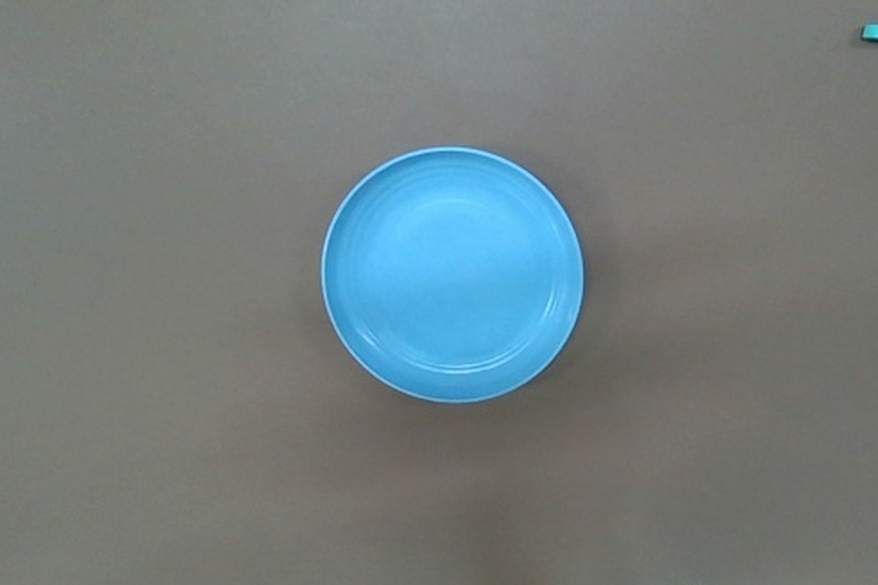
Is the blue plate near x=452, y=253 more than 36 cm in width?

no

